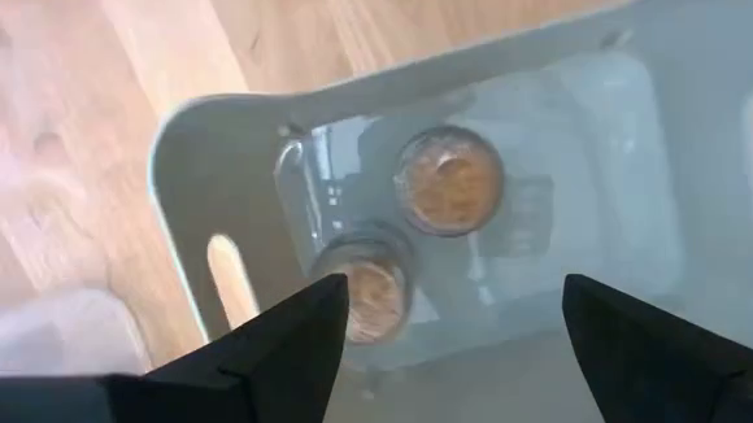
[request] How far should I advance the hand so its fingertips are level with the small round brown-topped spice jar at pixel (448, 175)? Measure in meters. Tell me briefly.
[reply] 0.040 metres more.
[request] how much do i slide the jaws over and up or down so they're lined up on the small round brown-topped spice jar at pixel (448, 175)
Measure in meters. Answer in a sentence.
[reply] Jog 0.000 metres left and 0.023 metres up.
